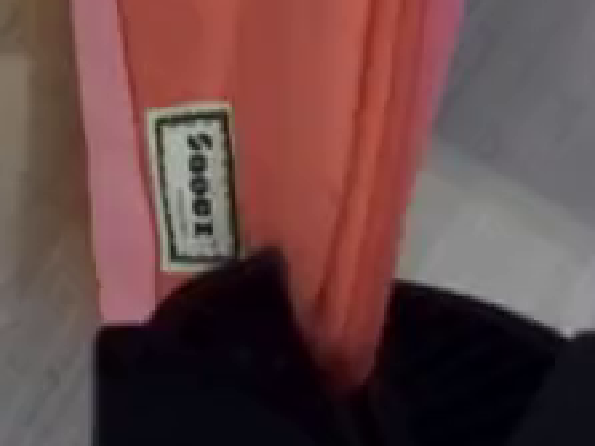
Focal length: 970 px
Seen from the camera, the spot at (x=28, y=337) lies at a depth of 23.6 cm.
In this photo, of the spot at (x=65, y=137) and the spot at (x=454, y=140), the one closer to the camera is the spot at (x=65, y=137).
From where the picture was taken, the spot at (x=548, y=185) is about 30.7 cm away.
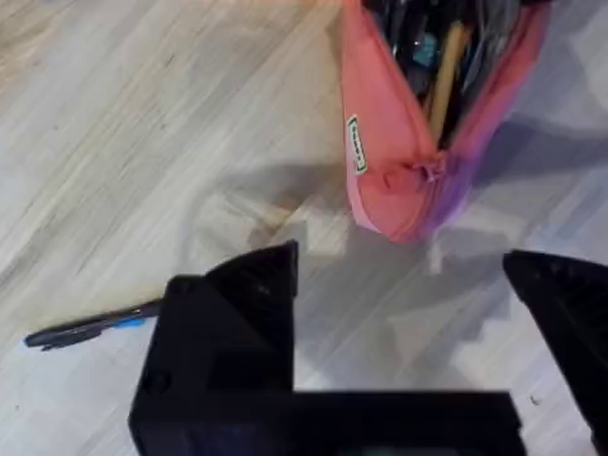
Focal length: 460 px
Seen from the camera, the spot at (x=246, y=184) lies at a depth of 34.5 cm.
From where the picture was taken, the spot at (x=176, y=39) is about 34.7 cm away.
